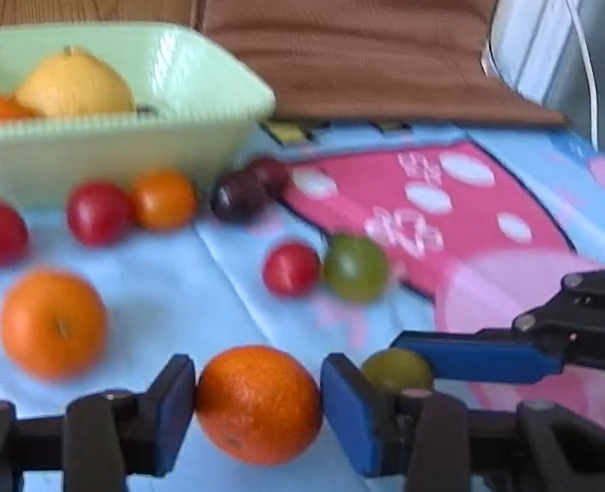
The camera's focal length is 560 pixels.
Operator: How far is the printed tablecloth at (402,202) from me, looking through this camera in millimetres? No need to be exact.
Robot: 321 millimetres
Operator: For this image, determine the depth of the green bowl at (95,155). Use millimetres. No need to be exact.
Robot: 225 millimetres
Operator: Check which of the spot at (432,273) and the mandarin at (258,403) is farther from the camera.
Robot: the spot at (432,273)
Operator: Is the spot at (261,218) nearer the camera than the spot at (22,246) is? Answer yes or no.
Robot: no
Operator: What is the true 3D distance from the spot at (425,426) to the printed tablecloth at (402,202) in millimetres? No need to be exact.
Robot: 237 millimetres
Operator: What's the camera depth reading for the spot at (425,426) in millimetres? No need to be exact.
Robot: 94 millimetres
Operator: is the spot at (563,291) further away than 110 millimetres from cam
Answer yes or no.
Robot: yes
